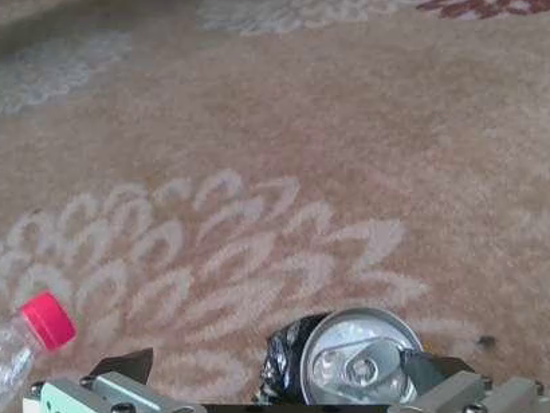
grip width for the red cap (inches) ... 0.8
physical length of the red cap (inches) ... 1.2
